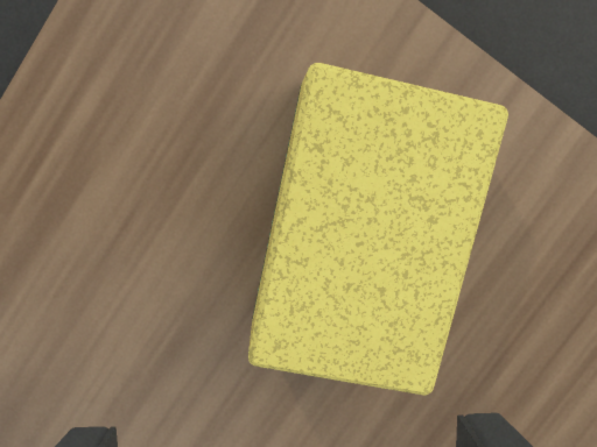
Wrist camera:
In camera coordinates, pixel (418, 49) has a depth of 7.1 in.
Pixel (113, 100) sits 6.9 in from the camera.
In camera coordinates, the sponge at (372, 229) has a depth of 5.9 in.
